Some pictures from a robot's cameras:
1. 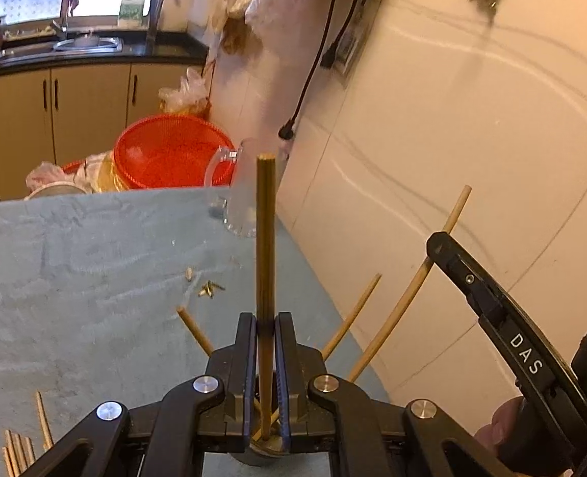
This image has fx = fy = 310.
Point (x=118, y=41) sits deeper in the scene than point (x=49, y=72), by 0.303 metres.
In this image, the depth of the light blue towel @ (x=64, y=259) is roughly 0.366 metres.
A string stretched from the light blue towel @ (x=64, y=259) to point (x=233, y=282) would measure 0.260 metres.
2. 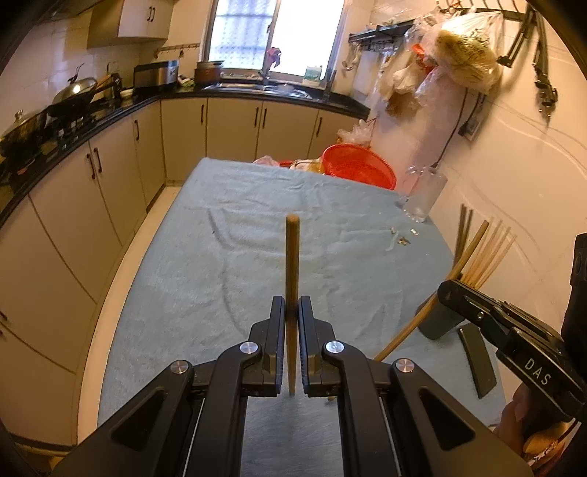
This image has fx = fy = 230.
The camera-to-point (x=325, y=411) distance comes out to 0.219 metres.
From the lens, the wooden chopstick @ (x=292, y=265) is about 0.099 metres away.
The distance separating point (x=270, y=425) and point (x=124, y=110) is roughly 1.382 metres.
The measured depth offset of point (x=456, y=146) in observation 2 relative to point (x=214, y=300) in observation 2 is 0.284 metres.
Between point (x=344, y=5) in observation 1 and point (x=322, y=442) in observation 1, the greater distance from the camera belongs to point (x=344, y=5) in observation 1.
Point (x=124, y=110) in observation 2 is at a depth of 0.783 metres.
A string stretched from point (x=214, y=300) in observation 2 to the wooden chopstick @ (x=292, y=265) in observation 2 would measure 0.242 metres.
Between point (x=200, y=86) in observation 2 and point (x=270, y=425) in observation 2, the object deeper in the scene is point (x=200, y=86) in observation 2.
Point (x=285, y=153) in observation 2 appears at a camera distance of 1.518 metres.
